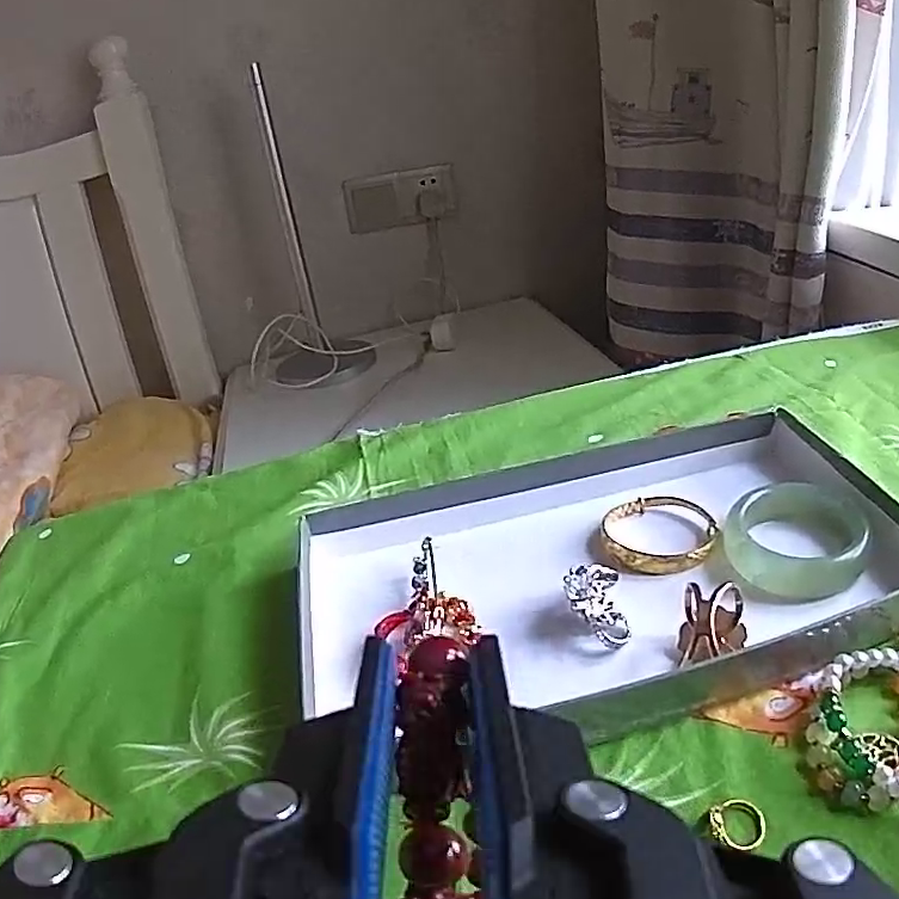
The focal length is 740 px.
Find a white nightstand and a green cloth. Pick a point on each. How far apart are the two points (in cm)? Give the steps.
White nightstand: at (511, 349), depth ≈ 103.4 cm
Green cloth: at (127, 666), depth ≈ 35.8 cm
Difference across the image ≈ 39.5 cm
Depth difference = 103.4 - 35.8 = 67.6 cm
Distance = √(difference across the image² + depth difference²) = √(39.5² + 67.6²) = 78.3 cm
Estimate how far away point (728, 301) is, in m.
0.896
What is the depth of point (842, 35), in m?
0.518
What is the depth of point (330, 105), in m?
1.015
